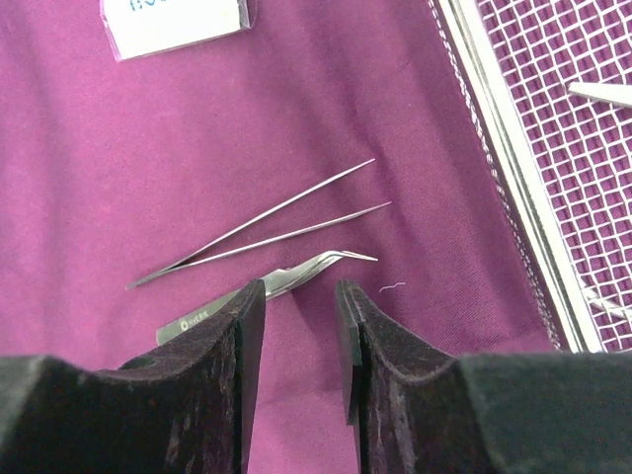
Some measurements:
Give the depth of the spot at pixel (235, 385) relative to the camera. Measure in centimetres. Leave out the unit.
9.1
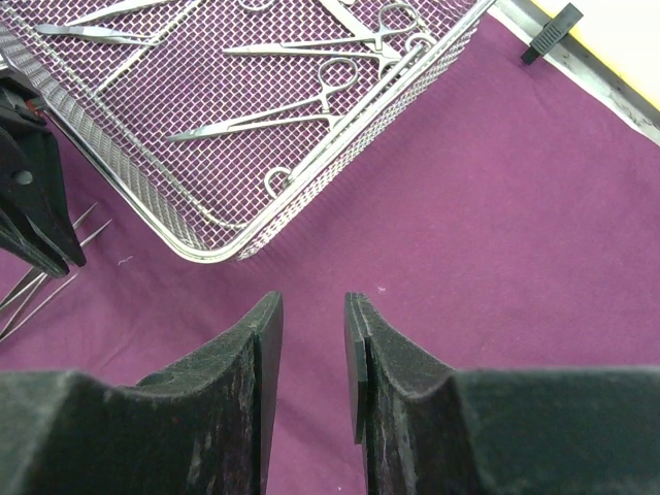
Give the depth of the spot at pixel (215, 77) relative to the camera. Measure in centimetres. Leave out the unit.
29.1
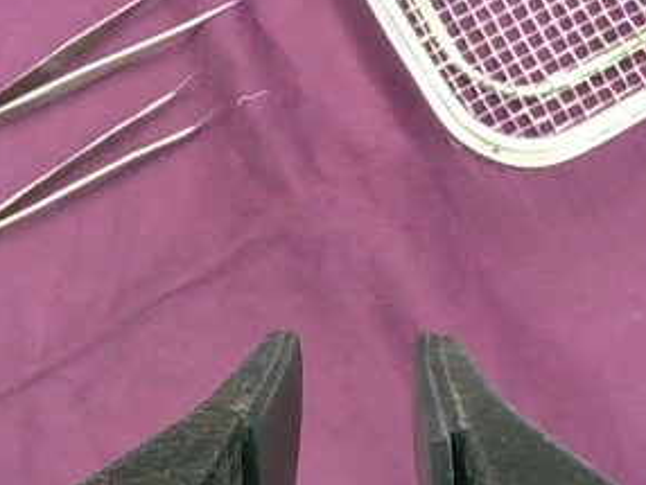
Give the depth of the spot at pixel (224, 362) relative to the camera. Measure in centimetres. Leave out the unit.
28.4
